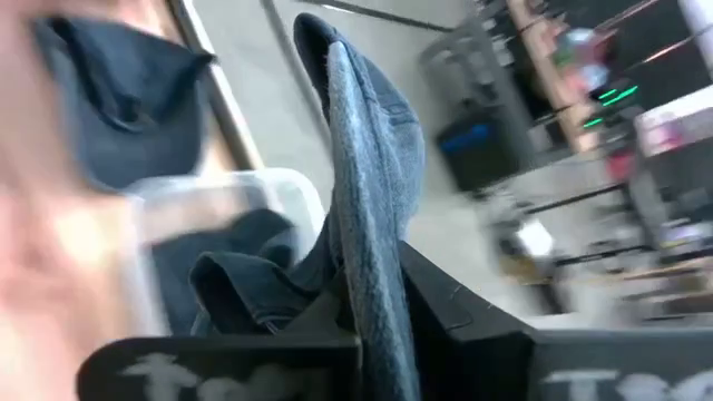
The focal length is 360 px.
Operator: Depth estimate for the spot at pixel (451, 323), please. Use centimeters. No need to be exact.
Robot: I'd estimate 6 centimeters.
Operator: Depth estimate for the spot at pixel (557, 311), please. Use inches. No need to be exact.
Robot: Somewhere near 113 inches.
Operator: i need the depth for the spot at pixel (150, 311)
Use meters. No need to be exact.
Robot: Around 0.39 meters.
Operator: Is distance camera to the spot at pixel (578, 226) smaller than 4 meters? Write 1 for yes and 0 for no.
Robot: 1
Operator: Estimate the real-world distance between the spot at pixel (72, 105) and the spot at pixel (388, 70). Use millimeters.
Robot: Roughly 2362 millimeters.
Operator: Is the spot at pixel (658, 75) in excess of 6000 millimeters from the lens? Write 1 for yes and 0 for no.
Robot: 0
